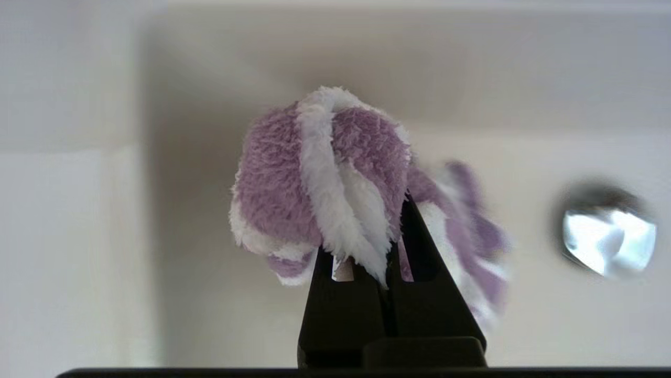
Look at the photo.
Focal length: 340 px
**Question:** Check whether the distance from the camera to the spot at (574, 286) exceeds 5.8 in.
**Answer:** Yes.

**Question:** I'd like the distance from the camera to the spot at (655, 294).
**Answer:** 10.8 in.

**Question:** Camera distance of the spot at (575, 170)?
**Answer:** 10.6 in.

**Question:** Report the depth value at the spot at (537, 343).
**Answer:** 11.1 in.

